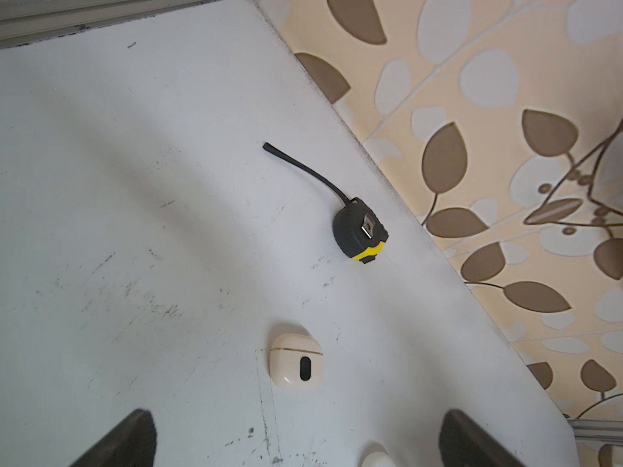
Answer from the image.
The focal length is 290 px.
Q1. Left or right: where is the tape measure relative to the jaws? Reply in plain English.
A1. Right!

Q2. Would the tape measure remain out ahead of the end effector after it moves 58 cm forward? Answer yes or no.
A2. no

